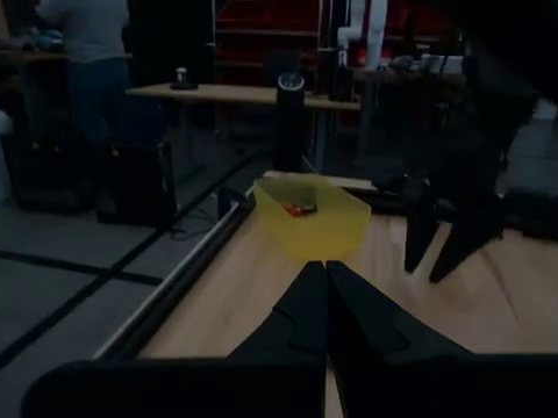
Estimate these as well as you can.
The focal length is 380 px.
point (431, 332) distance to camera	0.06 meters
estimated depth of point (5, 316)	1.71 meters
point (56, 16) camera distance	2.23 meters
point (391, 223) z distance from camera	0.66 meters
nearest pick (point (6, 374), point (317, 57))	point (6, 374)
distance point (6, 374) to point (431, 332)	1.80 meters
